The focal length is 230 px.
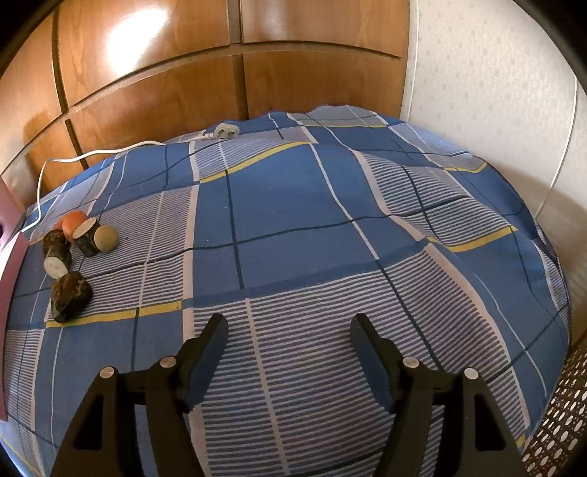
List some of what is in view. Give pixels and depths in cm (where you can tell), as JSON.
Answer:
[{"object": "dark lumpy fruit", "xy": [70, 295]}, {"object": "blue checked cloth", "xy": [294, 206], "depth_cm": 18.8}]

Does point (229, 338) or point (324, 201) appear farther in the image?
point (324, 201)

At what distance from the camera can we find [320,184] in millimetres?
200

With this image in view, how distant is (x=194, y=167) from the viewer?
0.230 meters

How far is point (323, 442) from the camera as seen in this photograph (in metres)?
0.075

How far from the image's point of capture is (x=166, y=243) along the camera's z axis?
0.538 feet

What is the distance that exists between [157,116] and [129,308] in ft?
1.252

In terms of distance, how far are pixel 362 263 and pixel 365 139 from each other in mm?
242

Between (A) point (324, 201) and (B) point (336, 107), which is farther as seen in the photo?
(B) point (336, 107)

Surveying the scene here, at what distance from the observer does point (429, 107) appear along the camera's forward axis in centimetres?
34.2

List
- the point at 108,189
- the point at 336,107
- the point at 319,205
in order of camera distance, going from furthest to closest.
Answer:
the point at 336,107, the point at 108,189, the point at 319,205

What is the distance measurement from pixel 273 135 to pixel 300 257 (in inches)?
9.18

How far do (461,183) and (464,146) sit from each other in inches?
7.04

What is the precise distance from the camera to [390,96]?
39.2 cm

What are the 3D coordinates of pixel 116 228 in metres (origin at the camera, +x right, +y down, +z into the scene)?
(-0.178, -0.028, 0.183)

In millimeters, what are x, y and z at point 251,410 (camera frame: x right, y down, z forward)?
(-17, 72, 87)

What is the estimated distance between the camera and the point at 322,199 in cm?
19.4

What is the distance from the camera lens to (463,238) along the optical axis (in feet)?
0.509
